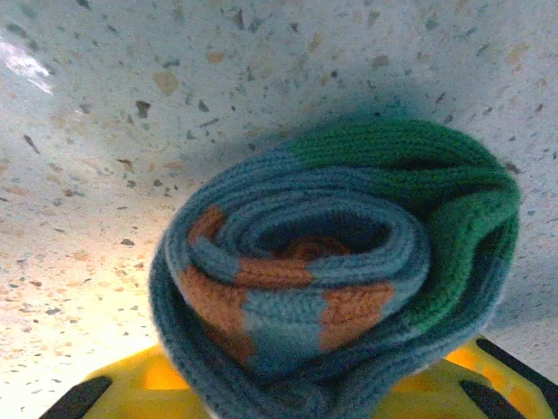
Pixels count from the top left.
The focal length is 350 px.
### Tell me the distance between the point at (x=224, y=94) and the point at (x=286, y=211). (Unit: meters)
0.025

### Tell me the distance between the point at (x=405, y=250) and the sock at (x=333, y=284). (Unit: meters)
0.015

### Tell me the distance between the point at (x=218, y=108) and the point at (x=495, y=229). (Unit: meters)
0.059

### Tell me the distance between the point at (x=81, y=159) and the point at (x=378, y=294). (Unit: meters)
0.059

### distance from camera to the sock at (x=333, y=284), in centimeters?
5.8

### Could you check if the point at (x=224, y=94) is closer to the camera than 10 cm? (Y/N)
Y

